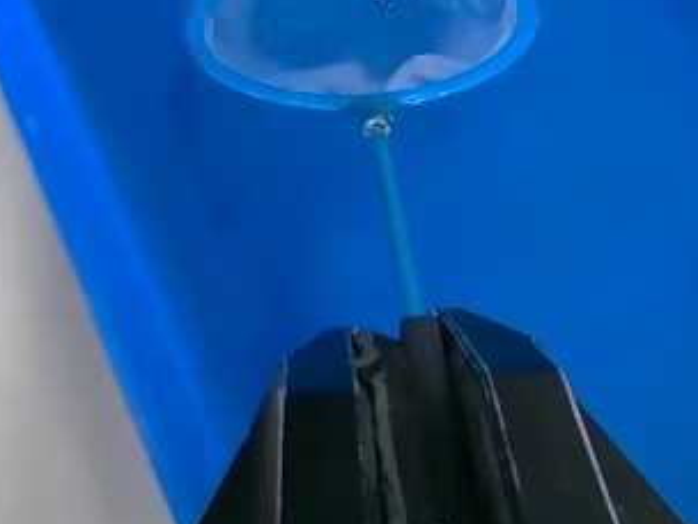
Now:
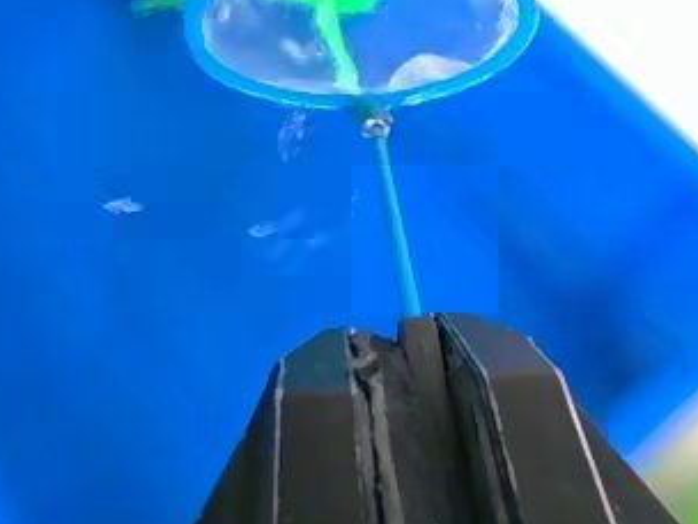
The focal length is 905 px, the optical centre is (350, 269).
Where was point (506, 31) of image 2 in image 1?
moved
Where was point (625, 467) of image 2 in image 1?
on the gripper
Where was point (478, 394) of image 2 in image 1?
on the gripper
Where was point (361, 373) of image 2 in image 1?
on the gripper
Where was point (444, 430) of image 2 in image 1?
on the gripper
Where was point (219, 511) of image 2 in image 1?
on the gripper
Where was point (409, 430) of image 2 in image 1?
on the gripper
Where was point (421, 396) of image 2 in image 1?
on the gripper
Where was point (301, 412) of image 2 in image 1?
on the gripper
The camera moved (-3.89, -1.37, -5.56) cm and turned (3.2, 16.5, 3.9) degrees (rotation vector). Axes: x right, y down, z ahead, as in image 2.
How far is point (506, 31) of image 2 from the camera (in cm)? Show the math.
In image 1: it moved, so can't triangulate
Depth by eye ≈ 19.5 cm
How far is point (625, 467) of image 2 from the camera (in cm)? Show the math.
In image 1: it moves with the camera, so can't triangulate
Depth by eye ≈ 6.7 cm
